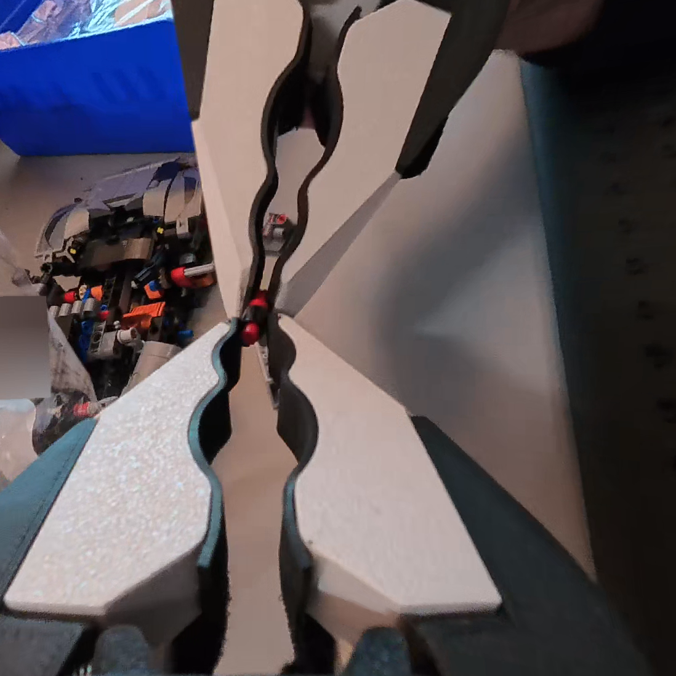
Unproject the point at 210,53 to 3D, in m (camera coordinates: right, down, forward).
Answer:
(-0.037, -0.077, 0.137)

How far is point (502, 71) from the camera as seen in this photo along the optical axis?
351 millimetres

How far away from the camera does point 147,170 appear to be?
0.321 m

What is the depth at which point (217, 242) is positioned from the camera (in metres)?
0.148

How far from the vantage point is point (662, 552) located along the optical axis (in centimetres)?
17.6

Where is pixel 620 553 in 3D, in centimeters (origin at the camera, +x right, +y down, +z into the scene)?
(9.2, 7.4, 18.1)

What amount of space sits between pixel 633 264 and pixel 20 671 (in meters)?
0.251

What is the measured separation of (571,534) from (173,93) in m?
0.342

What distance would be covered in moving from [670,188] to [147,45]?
11.42 inches

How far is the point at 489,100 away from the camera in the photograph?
339 mm

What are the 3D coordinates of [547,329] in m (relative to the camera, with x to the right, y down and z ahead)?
(0.091, -0.002, 0.248)

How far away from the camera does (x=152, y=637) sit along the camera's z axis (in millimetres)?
63

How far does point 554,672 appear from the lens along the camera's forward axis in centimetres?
5.9

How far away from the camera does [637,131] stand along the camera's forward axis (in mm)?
272

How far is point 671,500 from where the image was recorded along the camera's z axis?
18.3 centimetres
